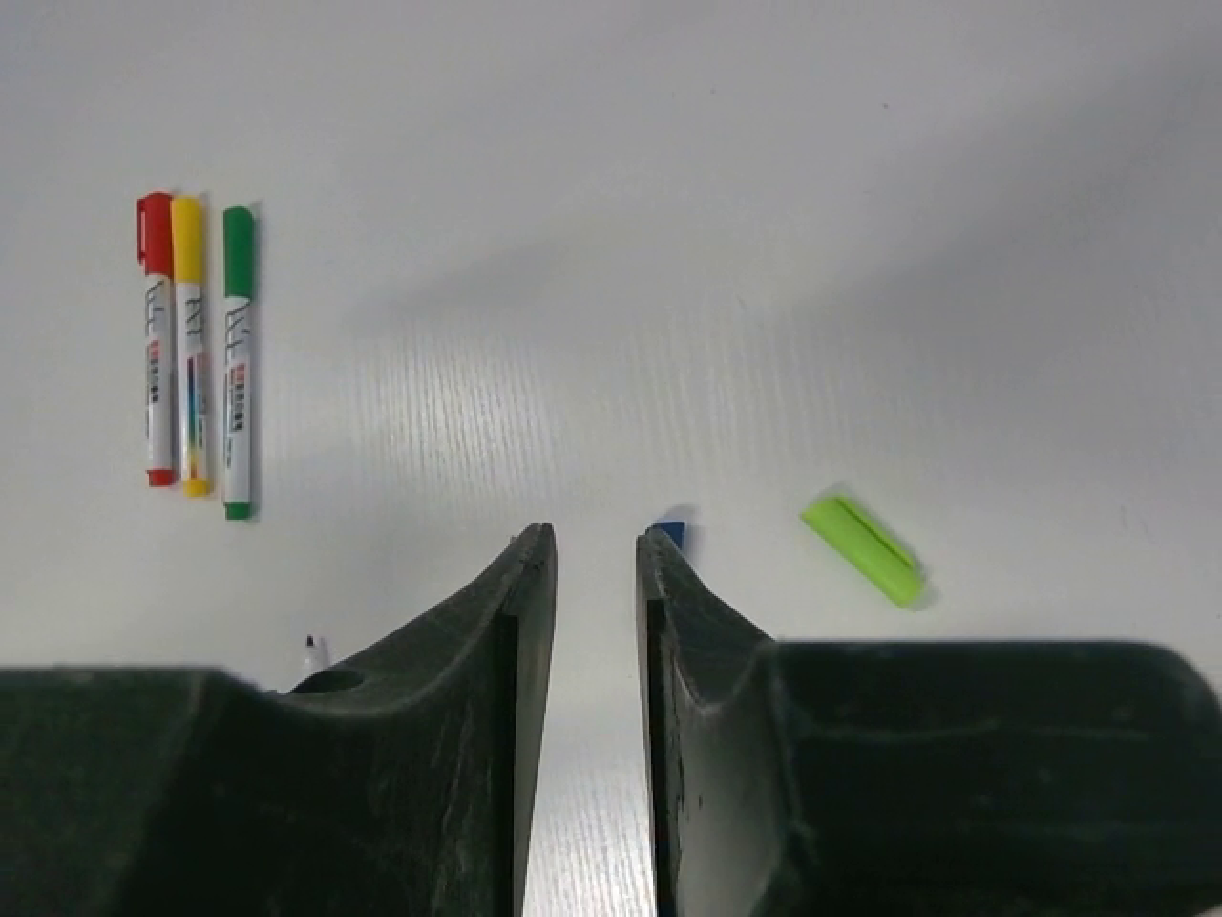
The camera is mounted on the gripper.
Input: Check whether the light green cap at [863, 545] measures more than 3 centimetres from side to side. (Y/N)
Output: N
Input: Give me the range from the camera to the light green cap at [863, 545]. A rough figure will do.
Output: 23 centimetres, roughly.
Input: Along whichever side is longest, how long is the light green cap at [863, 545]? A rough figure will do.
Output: 4 centimetres.
